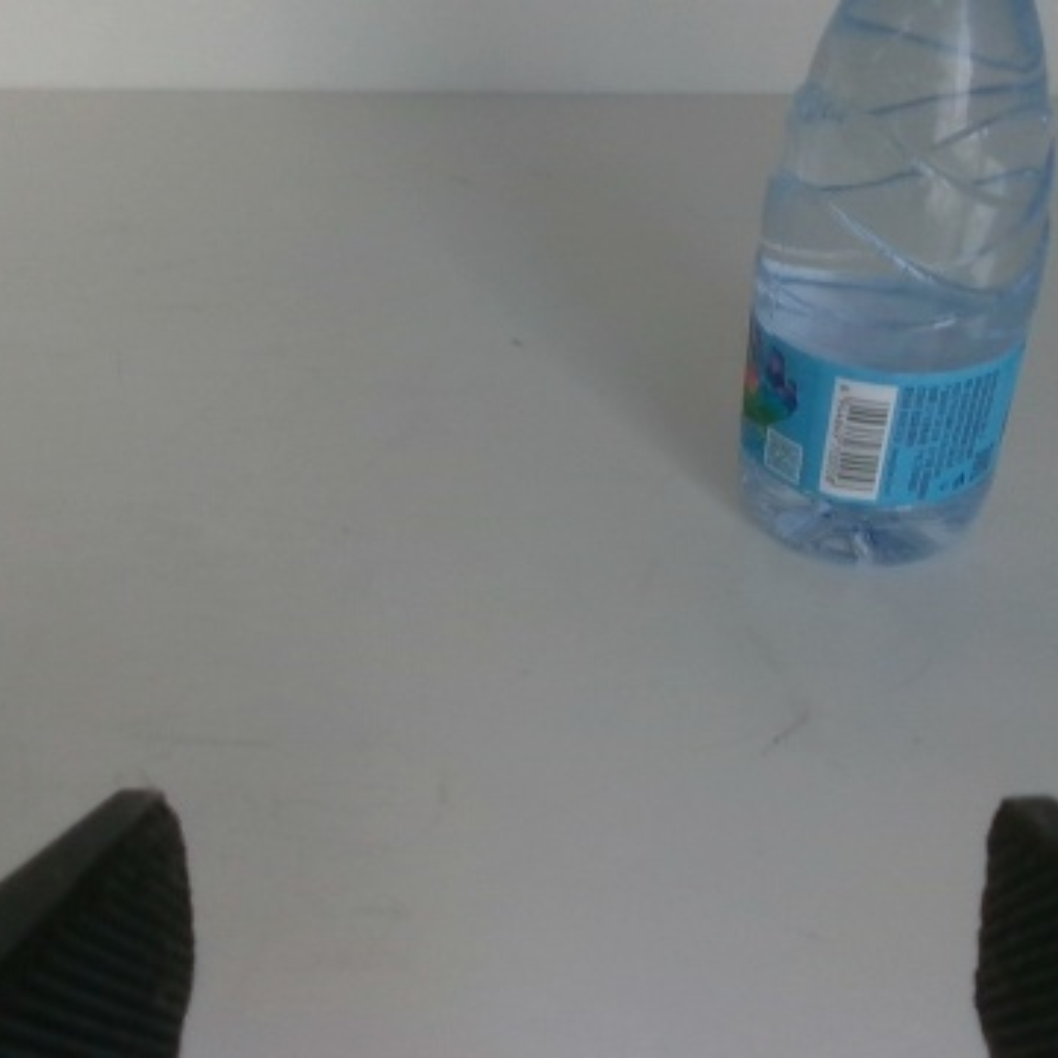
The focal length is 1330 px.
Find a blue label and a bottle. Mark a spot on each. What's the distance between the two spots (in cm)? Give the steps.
Blue label: at (880, 439), depth ≈ 31.3 cm
Bottle: at (897, 268), depth ≈ 29.3 cm
Difference across the image ≈ 3.6 cm
Depth difference = 31.3 - 29.3 = 2.0 cm
Straight-line distance = √(difference across the image² + depth difference²) = √(3.6² + 2.0²) = 4.1 cm
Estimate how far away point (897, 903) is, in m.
0.271
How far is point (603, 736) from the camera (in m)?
0.306
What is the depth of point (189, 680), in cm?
31.9
